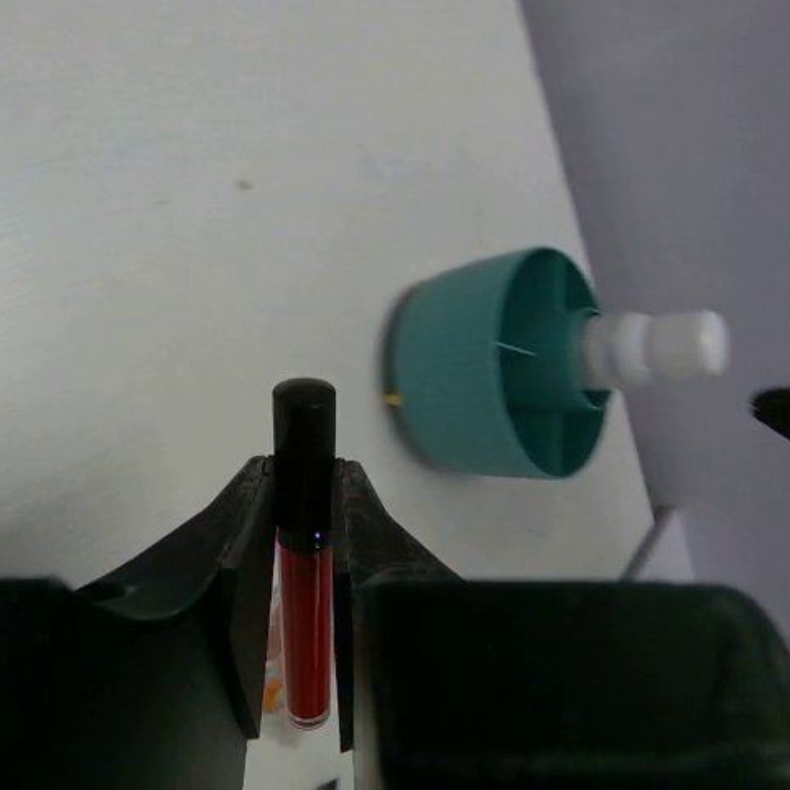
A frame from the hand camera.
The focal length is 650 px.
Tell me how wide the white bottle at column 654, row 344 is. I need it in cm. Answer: About 3.6 cm, judging by the image.
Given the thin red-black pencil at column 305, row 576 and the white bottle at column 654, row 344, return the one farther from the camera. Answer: the white bottle
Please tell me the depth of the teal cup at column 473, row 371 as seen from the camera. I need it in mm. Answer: About 373 mm.
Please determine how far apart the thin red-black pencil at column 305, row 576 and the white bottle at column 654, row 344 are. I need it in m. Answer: It's about 0.280 m.
